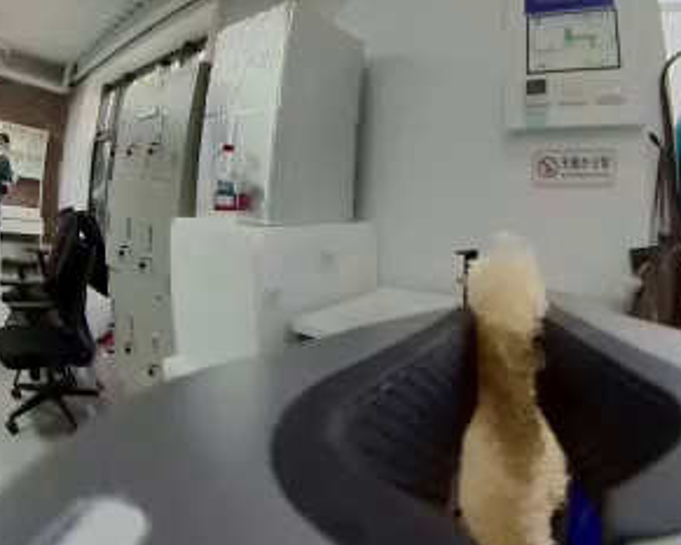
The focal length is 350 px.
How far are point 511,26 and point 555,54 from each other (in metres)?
0.192

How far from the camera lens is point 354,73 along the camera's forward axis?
3.827 feet

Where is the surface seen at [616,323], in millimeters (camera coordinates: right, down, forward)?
(72, 20, 81)

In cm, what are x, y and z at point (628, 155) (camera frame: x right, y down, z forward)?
(77.6, -27.6, 71.3)

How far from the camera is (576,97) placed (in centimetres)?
74.3

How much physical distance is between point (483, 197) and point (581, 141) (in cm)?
35.9

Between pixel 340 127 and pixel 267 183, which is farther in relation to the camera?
pixel 340 127

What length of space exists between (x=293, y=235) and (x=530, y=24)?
963 mm

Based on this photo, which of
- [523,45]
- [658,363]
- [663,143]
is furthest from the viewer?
[523,45]

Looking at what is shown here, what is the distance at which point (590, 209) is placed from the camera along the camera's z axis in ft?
2.696

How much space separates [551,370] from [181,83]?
1589mm

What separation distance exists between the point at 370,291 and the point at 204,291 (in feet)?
1.697

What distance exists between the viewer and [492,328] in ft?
0.343

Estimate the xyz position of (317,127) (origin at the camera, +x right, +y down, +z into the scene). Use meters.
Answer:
(-0.094, -0.443, 1.098)

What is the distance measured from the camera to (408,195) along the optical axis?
3.943 ft

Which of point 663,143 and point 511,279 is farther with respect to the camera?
point 663,143

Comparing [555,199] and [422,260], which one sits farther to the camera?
[422,260]

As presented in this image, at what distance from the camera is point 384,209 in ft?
4.165

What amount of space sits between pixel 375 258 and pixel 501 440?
119.1 cm

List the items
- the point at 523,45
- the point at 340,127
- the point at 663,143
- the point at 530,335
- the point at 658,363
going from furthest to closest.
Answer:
the point at 340,127, the point at 523,45, the point at 663,143, the point at 530,335, the point at 658,363

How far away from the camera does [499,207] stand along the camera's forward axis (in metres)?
1.002

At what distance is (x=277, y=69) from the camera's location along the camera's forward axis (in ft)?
3.151

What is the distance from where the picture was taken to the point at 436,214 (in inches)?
45.10
